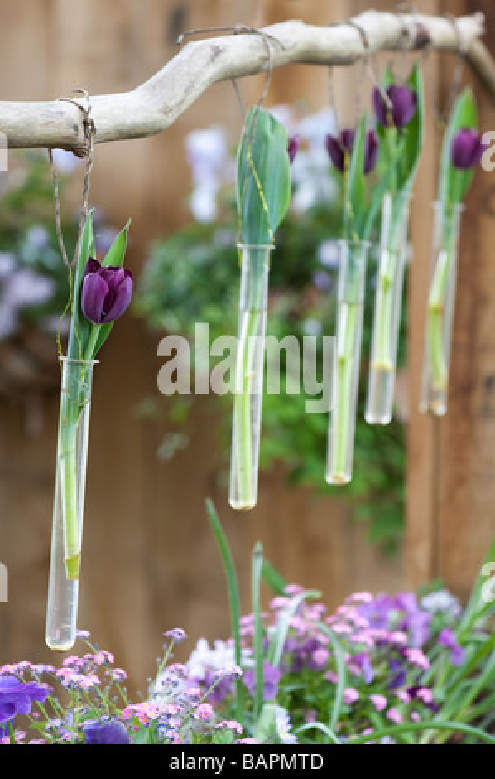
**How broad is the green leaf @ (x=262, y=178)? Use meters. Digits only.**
0.041

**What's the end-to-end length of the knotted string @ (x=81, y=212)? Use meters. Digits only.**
0.177

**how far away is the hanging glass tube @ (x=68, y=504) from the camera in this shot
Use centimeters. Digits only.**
119.5

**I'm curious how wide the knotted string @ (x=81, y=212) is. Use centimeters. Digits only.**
2.2

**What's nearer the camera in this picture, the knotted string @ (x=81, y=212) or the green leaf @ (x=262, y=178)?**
knotted string

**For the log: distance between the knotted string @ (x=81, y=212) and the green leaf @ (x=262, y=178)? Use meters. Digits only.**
0.219

